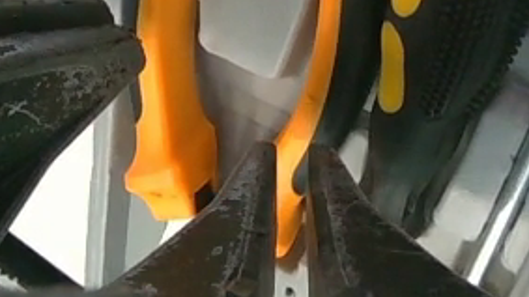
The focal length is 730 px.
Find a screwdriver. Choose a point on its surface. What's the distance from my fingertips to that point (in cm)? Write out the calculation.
Where the fingertips would meet: pixel (290, 155), depth ≈ 14.9 cm
Screwdriver: pixel (462, 27), depth ≈ 12.7 cm
Ahead = object depth - fingertip depth = 12.7 - 14.9 = -2.2 cm
Right of the fingertips ≈ 3.0 cm
Down from the fingertips ≈ -2.5 cm
Straight-line distance = √(ahead² + right² + down²) = √((-2.2)² + 3.0² + (-2.5)²) = 4.5 cm
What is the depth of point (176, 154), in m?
0.18
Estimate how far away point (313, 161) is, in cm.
13.2
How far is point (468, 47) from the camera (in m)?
0.13
